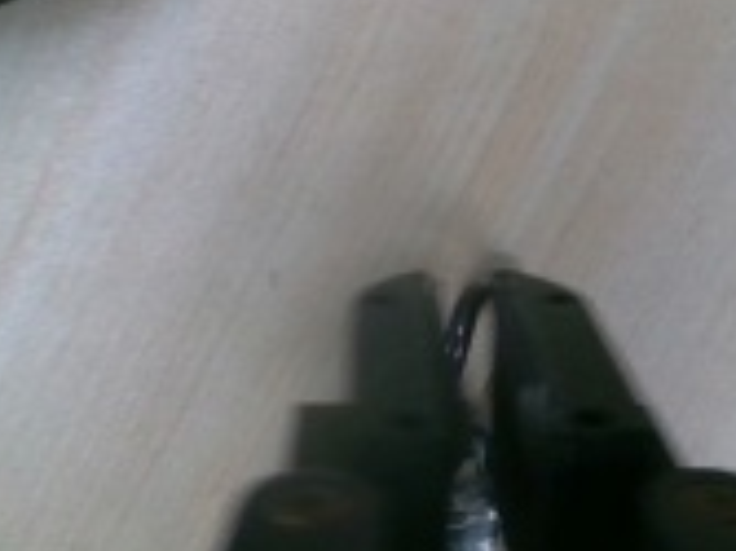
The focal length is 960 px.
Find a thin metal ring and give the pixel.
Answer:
(464, 341)

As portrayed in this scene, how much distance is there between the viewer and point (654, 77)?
0.399 feet

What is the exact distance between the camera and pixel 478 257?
0.124m

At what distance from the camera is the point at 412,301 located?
109 mm

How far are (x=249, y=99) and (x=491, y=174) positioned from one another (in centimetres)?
3.2

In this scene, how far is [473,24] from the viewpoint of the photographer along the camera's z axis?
11.9 centimetres

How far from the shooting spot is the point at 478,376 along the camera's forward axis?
0.354 ft

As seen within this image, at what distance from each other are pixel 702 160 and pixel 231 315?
0.064 metres

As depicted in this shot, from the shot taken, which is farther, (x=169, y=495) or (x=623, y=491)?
(x=169, y=495)

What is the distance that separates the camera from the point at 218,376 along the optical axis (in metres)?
0.124

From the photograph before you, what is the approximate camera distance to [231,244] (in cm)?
12.1

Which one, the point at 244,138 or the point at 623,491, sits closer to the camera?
the point at 623,491

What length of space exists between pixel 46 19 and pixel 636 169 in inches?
2.97

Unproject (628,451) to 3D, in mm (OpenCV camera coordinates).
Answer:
(21, 14, 76)

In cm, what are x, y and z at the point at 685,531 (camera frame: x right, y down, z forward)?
(2.3, 1.8, 6.8)

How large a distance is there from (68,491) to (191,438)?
0.018m

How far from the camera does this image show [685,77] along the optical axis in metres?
0.122
